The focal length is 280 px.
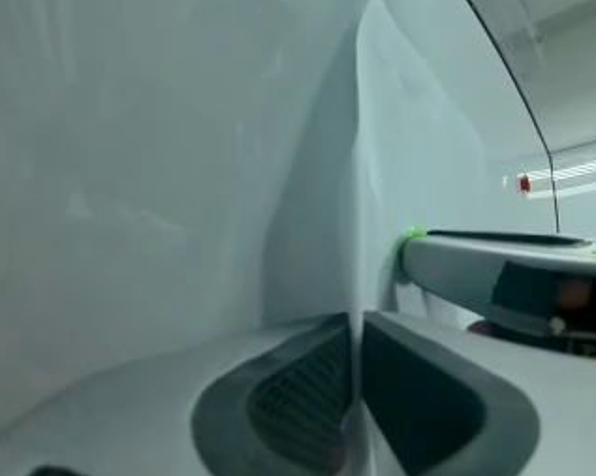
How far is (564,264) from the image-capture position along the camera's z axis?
7.5 cm

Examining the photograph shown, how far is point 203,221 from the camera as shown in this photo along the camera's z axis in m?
0.10

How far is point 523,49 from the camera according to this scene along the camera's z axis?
1.49m

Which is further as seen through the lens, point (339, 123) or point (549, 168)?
point (549, 168)

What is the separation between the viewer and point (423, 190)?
0.17 metres

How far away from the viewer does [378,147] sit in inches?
5.70

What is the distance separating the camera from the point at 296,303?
0.13 meters

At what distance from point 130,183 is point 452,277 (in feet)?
0.42

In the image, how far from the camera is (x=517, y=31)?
1376 mm

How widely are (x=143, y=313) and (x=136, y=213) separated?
0.03m

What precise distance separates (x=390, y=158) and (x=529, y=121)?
58.1cm

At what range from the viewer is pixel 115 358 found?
82mm

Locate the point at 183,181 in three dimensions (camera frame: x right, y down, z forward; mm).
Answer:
(-39, -18, 95)

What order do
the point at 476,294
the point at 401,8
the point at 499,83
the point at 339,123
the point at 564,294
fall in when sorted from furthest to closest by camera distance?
the point at 499,83 > the point at 401,8 > the point at 339,123 > the point at 476,294 > the point at 564,294

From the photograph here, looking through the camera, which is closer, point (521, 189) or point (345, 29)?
point (345, 29)

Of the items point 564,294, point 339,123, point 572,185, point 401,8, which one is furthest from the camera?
point 572,185

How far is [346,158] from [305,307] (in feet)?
0.24

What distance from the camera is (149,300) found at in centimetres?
8.9

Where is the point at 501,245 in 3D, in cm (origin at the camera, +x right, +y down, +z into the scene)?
(8.5, 0.7, 10.3)

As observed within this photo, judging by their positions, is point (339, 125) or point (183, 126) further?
point (339, 125)

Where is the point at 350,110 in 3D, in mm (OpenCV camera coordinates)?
(27, -67, 137)

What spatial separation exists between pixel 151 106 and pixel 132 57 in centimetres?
1.9

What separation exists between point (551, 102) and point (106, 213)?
2448 millimetres
